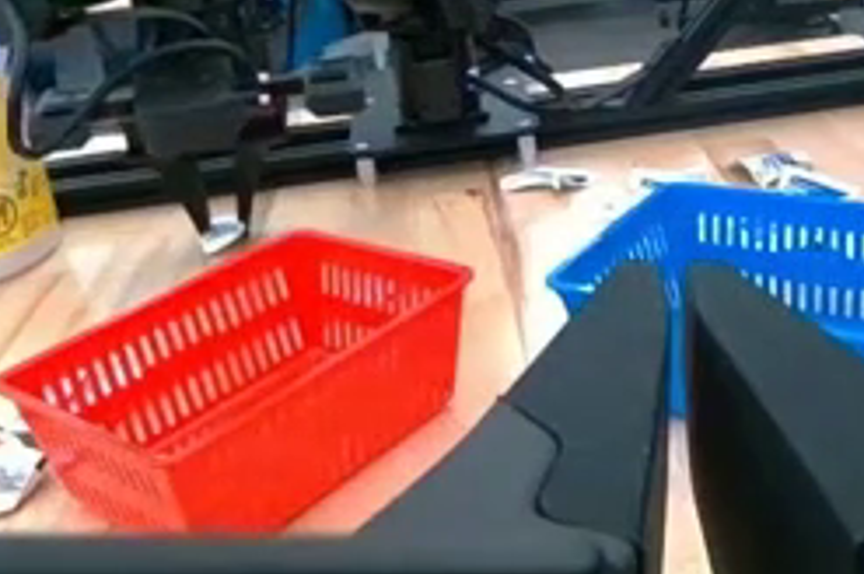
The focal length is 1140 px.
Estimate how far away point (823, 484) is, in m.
0.066
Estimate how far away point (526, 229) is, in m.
0.649
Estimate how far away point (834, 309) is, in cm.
48.4
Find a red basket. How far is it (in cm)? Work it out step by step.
Location: (222, 456)
Opposite edges: (67, 488), (464, 290)
Apparent size = √((464 − 67)² + (488 − 290)²) = 444 px
Physical size ≈ 15.9 cm
Distance from the camera = focal length × physical size ÷ apparent size = 1140 × 15.9 ÷ 444 = 40.8 cm
